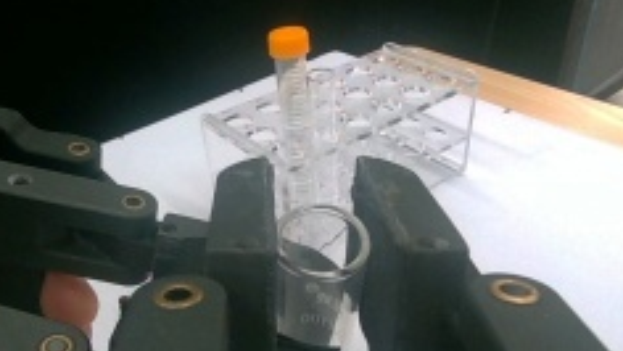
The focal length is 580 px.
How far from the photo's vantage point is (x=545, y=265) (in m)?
0.324

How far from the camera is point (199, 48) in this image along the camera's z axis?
110.2 centimetres

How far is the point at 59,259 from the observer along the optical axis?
4.73 inches

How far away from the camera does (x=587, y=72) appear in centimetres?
166.1

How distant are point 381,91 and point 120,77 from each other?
2.387 ft

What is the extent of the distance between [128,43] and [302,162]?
0.776 meters

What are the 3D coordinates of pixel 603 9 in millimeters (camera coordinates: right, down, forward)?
(745, -424, 1555)

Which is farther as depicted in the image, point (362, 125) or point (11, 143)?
point (362, 125)

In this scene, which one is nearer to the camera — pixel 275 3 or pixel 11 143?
pixel 11 143

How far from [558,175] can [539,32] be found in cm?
116.6

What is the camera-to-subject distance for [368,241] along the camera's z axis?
0.080 metres

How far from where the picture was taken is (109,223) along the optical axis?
0.118 m

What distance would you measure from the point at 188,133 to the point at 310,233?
0.402 meters

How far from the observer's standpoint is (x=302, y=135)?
1.032 ft

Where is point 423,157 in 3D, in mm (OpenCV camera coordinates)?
(78, -12, 413)

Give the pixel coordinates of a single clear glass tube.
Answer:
(315, 275)

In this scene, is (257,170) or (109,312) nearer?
(257,170)

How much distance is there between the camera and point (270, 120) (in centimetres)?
33.0
